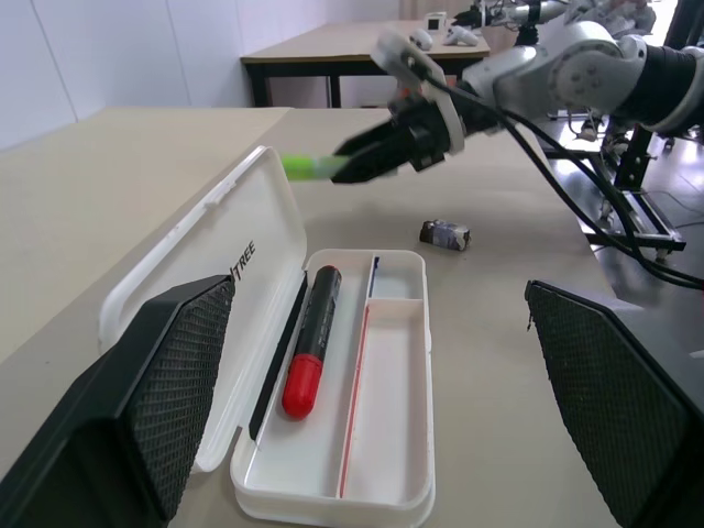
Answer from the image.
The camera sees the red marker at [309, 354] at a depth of 0.25 m.
